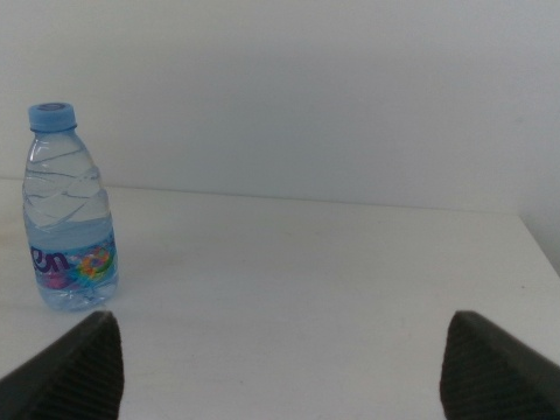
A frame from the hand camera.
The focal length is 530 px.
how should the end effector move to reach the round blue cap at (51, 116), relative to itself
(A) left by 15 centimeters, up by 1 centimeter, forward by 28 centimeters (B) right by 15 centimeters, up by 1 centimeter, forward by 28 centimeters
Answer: A
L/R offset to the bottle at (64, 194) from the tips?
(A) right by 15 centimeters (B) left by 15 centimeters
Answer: B
